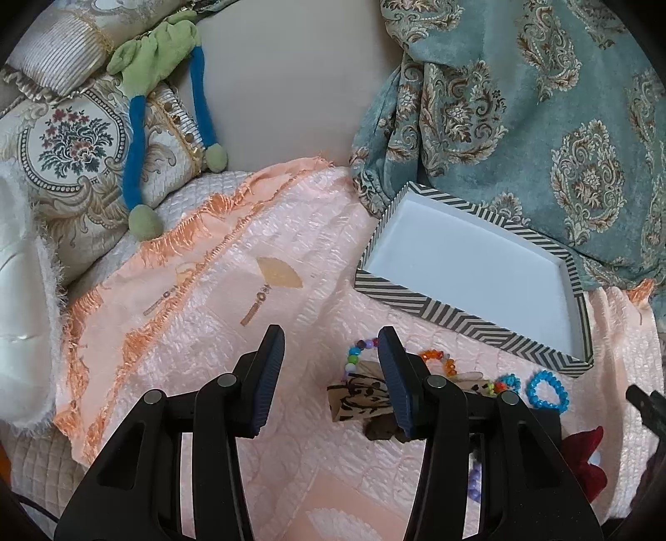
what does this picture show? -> a robot gripper over a pink quilted cloth with a striped open box, colorful beaded bracelets and some fabric items, surrounded by cushions and a patterned teal cloth.
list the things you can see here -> cushions, a green and blue plush thing, a patterned teal cloth, a striped open box, beaded bracelets, a dark red fabric item, a pink quilted cloth and black gripper fingers.
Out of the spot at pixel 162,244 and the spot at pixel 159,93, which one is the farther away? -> the spot at pixel 159,93
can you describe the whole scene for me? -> a shiny pink quilted cloth is spread over a soft surface, with an empty white box with striped sides on it and a small pile of beaded bracelets and fabric items nearby. patterned cushions and a green and blue plush thing sit at the upper left, and a teal cloth with ornate motifs hangs at the upper right. dark gripper fingers reach in from the bottom.
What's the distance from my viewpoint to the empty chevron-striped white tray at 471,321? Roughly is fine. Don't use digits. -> twenty-three centimetres
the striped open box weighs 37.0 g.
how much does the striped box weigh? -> 37.0 g
